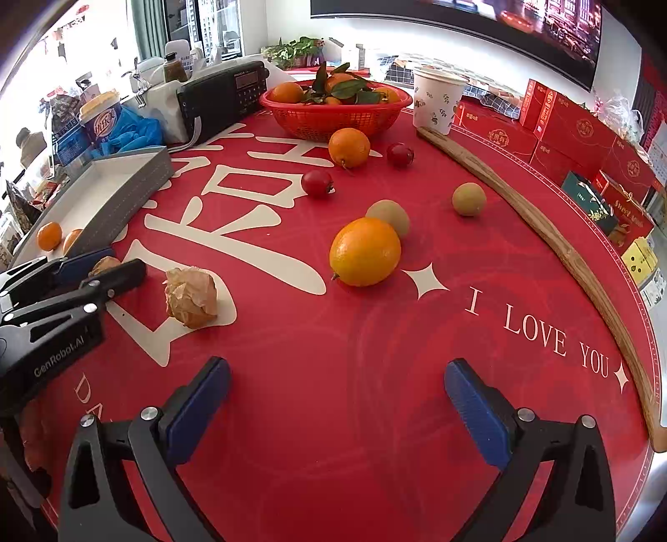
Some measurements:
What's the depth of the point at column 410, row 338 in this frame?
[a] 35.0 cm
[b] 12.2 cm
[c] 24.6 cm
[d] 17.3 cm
[b]
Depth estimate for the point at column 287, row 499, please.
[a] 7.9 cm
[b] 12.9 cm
[a]
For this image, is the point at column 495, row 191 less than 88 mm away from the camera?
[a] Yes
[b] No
[b]
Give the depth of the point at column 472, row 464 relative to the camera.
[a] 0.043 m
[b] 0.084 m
[b]
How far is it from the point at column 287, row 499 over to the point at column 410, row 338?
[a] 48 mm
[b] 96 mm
[b]
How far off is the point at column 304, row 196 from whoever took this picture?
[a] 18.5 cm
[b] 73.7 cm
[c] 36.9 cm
[a]
